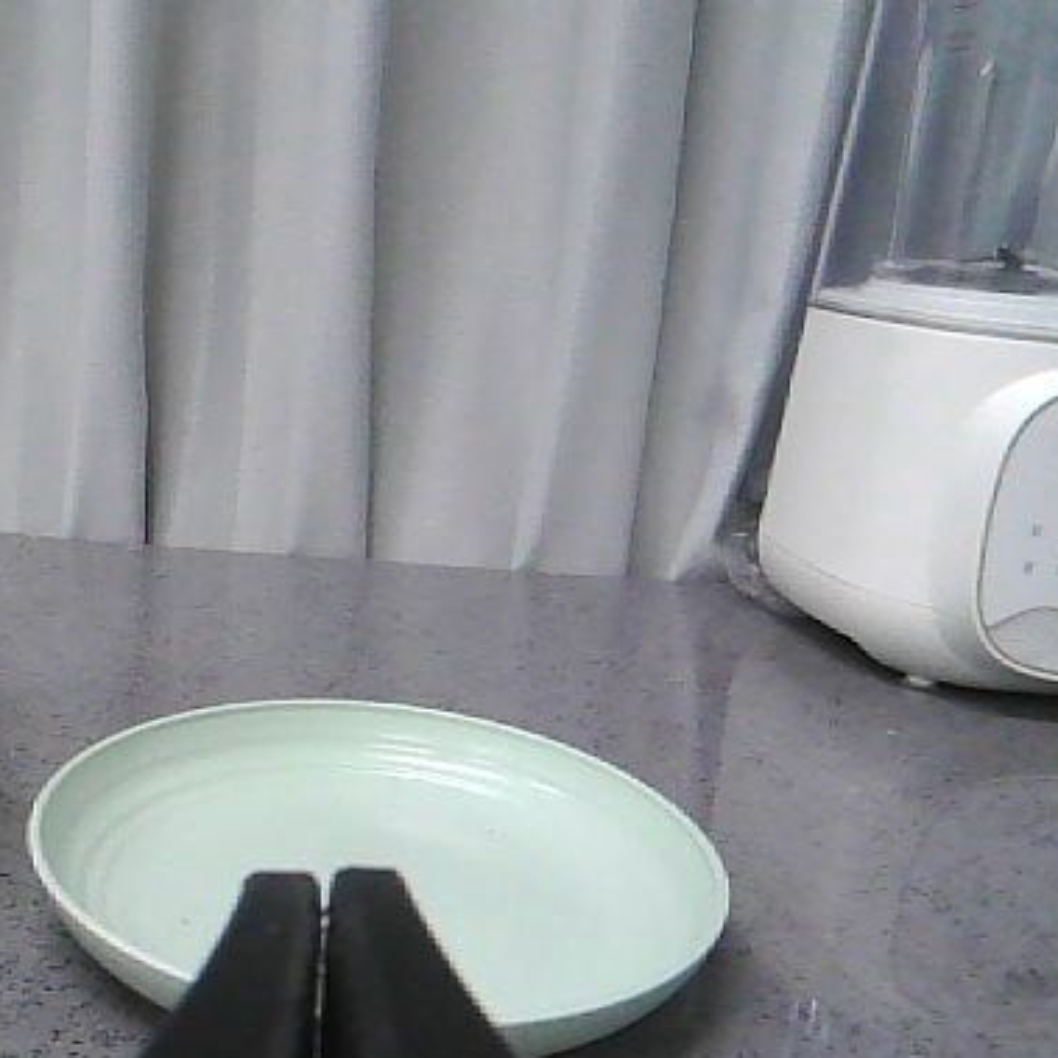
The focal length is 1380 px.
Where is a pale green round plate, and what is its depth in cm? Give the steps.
Location: (568, 891)
Edges: (29, 821), (723, 916)
Span in pixels = sqrt((723 - 29)**2 + (916 - 821)**2) = 700 px
True span ~ 19.2 cm
Depth = focal length * true span / span in pixels = 1380 * 19.2 / 700 = 37.9 cm
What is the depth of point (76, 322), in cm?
76.4
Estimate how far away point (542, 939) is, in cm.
39.0
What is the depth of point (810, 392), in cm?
70.0
